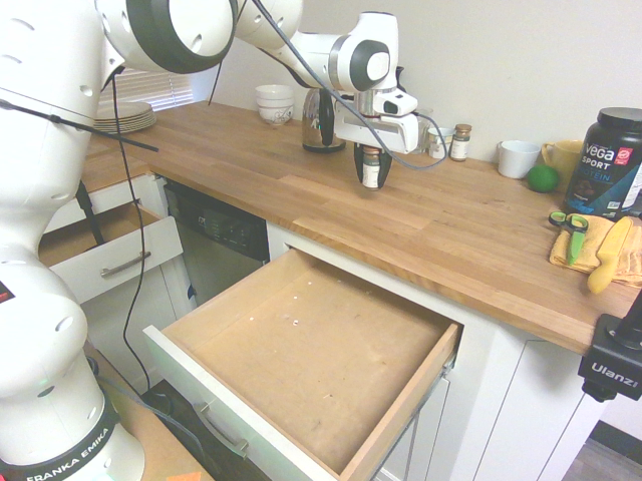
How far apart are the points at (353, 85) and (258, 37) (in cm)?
22.8
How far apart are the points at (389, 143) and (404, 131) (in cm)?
4.9
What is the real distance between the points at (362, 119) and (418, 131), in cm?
12.3
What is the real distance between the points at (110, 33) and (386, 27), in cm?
49.5
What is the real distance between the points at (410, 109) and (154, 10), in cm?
54.0
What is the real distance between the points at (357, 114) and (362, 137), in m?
0.050
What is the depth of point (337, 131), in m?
0.894
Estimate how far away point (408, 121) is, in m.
0.766
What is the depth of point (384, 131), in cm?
81.1
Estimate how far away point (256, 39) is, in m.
0.510
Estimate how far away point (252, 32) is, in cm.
49.8
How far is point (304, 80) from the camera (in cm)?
74.4
